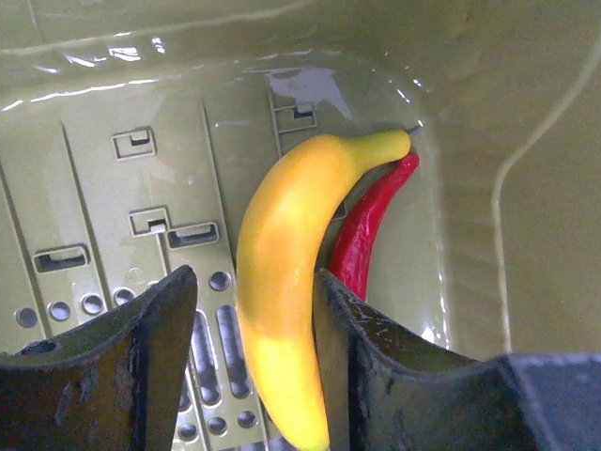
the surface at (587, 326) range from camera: 14.2 centimetres
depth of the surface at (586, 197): 13.2 centimetres
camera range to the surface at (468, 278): 20.1 centimetres
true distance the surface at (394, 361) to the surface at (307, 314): 9.4 centimetres
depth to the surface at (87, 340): 7.8 centimetres
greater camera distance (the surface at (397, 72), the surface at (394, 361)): The surface at (397, 72)
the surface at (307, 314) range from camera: 16.3 centimetres
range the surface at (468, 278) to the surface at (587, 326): 6.1 centimetres
